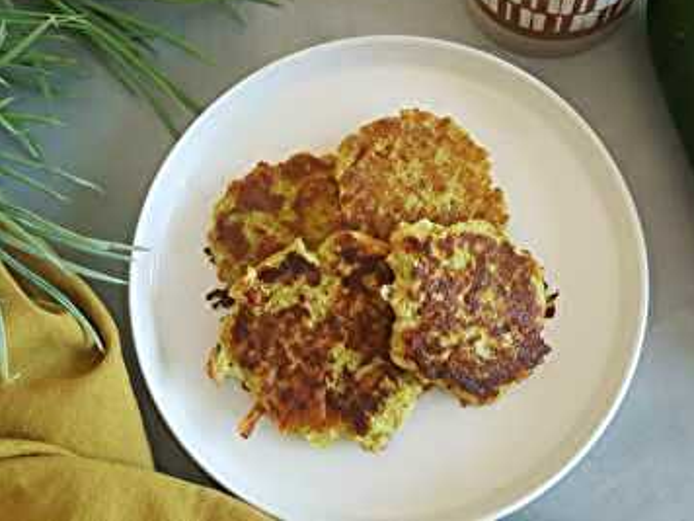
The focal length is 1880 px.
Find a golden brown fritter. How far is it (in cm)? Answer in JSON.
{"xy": [318, 344], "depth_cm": 88.3}
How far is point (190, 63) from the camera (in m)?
0.977
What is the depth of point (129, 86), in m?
0.960
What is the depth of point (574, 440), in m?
0.900
